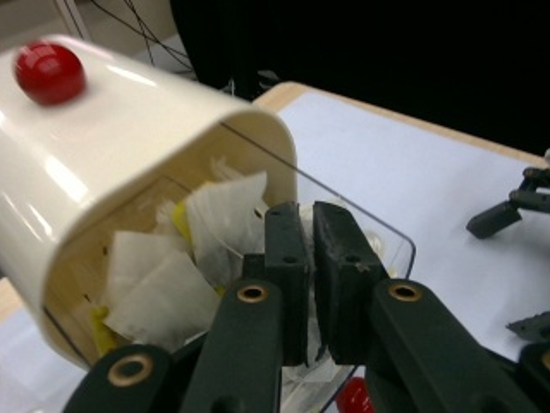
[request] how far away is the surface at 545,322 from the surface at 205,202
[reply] Roughly 25.1 cm in a straight line.
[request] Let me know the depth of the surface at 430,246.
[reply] Its depth is about 34.8 cm.
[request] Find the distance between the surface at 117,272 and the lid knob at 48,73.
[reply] Estimated: 8.4 cm.
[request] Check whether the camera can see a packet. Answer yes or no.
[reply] yes
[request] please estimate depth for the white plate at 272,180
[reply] This image doesn't seem to have a white plate in it.
